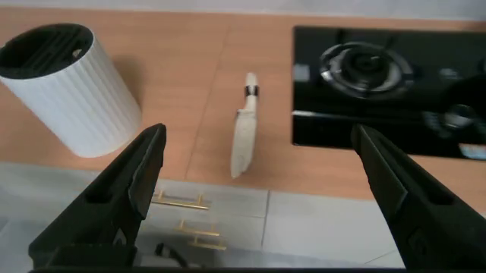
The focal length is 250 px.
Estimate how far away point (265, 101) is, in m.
0.523
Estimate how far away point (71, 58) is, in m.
0.360
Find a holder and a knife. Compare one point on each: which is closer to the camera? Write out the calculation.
Holder: pixel (72, 91), depth ≈ 36.7 cm
Knife: pixel (244, 125), depth ≈ 47.9 cm
Depths: 36.7 < 47.9
Answer: holder
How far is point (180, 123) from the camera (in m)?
0.504
